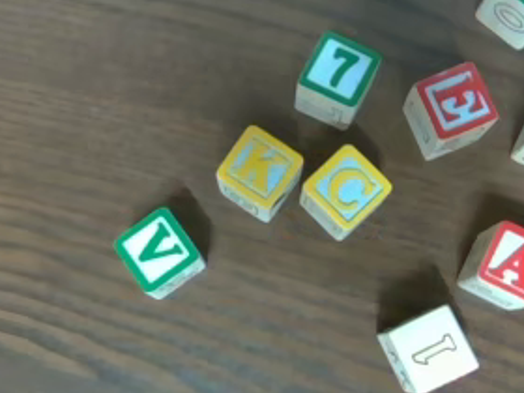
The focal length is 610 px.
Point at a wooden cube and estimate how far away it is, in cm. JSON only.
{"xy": [509, 270], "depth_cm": 26.2}
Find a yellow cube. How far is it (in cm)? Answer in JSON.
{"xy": [347, 189], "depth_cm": 27.1}
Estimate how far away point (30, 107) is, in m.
0.322
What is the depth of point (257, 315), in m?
0.299
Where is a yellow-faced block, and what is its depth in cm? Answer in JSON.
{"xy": [259, 171], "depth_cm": 27.6}
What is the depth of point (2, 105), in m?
0.323
